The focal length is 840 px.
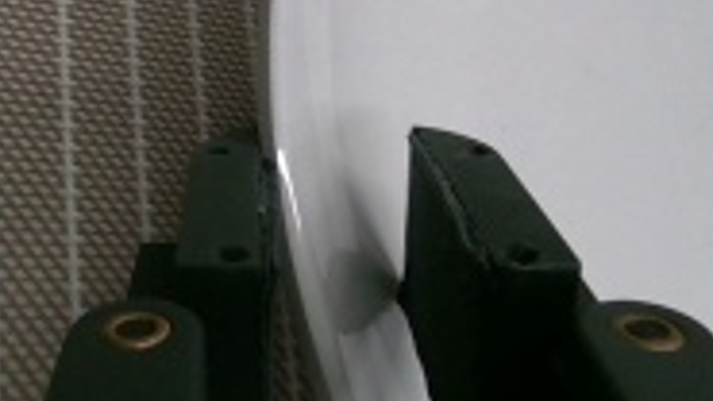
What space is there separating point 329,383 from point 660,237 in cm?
11.4

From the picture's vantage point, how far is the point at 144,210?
13.8cm

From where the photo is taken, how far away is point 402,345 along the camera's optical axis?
0.099 m

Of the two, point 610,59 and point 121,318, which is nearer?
point 121,318

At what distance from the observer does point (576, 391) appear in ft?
0.233

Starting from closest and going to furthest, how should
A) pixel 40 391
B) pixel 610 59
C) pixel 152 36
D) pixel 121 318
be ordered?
pixel 121 318 < pixel 40 391 < pixel 152 36 < pixel 610 59

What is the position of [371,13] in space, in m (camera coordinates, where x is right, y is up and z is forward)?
(0.002, 0.030, 0.135)

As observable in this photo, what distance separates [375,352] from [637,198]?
10.3 centimetres

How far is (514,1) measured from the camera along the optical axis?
16.7cm

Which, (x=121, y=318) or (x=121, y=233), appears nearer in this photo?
(x=121, y=318)

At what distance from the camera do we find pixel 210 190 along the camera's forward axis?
3.30 inches

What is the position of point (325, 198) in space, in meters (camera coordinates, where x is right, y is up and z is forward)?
(-0.004, 0.000, 0.094)

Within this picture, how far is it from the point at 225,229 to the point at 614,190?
0.117 metres

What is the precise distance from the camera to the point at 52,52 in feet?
0.442

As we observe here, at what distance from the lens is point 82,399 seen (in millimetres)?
59

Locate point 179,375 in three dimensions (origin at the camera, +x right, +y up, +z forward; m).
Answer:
(-0.013, -0.013, 0.062)

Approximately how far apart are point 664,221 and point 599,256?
2.1cm

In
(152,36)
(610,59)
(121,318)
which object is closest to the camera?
(121,318)

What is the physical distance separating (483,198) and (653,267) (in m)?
0.106

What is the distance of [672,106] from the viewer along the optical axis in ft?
0.623

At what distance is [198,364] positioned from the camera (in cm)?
6.4

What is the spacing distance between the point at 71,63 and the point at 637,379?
10.6 cm
